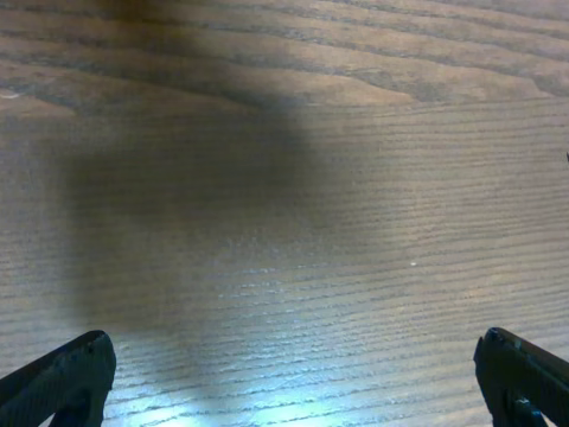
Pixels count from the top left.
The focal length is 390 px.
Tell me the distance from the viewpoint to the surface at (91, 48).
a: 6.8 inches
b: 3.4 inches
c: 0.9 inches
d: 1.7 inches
a
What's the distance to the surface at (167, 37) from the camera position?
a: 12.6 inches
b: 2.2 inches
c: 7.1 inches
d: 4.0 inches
c
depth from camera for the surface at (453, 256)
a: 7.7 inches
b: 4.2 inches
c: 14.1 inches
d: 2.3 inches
a
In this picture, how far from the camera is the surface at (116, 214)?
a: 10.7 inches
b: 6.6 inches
b
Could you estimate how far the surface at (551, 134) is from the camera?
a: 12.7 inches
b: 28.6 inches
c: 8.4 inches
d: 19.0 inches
c
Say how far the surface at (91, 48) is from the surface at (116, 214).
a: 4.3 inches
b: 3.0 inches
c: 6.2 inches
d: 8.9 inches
b
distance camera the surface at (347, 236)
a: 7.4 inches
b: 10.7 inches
a
